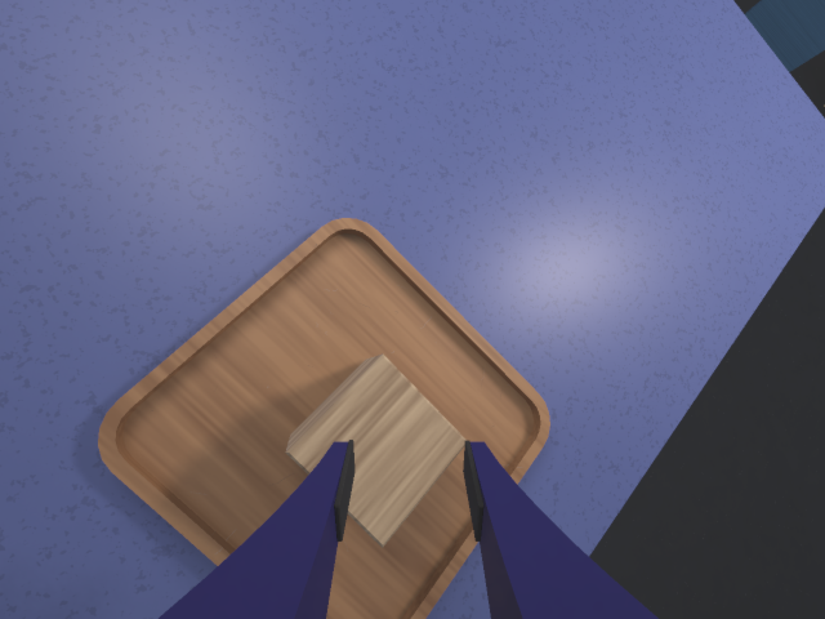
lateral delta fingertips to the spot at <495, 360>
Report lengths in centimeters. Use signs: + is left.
-5.0

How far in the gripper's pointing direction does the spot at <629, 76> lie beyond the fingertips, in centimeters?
26.5

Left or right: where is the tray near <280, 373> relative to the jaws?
left

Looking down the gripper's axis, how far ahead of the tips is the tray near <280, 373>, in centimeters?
8.5

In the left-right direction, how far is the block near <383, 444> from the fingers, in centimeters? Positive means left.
1.0

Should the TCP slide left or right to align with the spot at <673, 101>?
right

